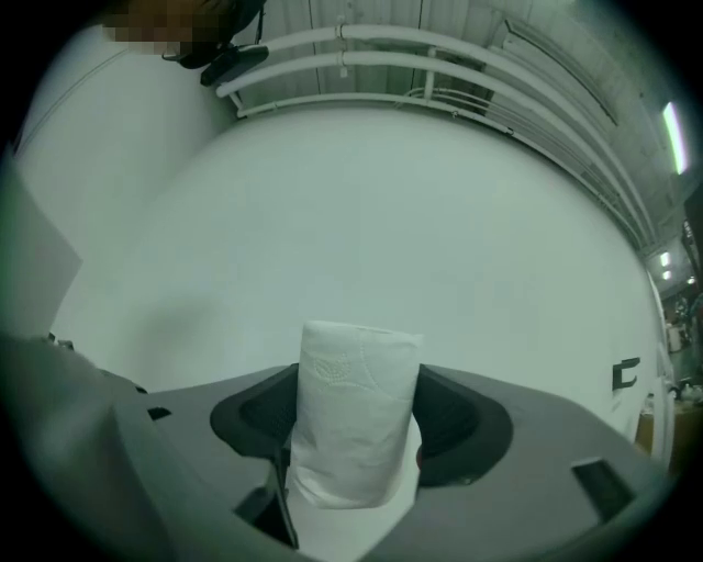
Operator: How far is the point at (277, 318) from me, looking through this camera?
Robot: 25.2 cm
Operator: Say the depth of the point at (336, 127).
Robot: 59.5 cm
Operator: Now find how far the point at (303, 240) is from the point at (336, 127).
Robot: 67.9 cm
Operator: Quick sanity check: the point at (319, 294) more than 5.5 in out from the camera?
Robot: yes
